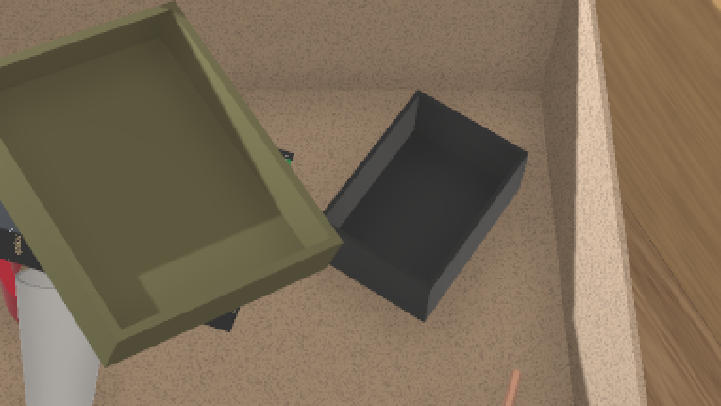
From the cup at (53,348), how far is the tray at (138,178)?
14 cm.

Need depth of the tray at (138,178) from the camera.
137 cm.

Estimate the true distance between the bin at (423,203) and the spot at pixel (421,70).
12 cm.

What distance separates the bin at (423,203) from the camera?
156 cm.

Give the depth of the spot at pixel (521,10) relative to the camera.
152 cm.

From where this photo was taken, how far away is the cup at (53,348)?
138 cm.

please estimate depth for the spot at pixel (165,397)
146 cm.

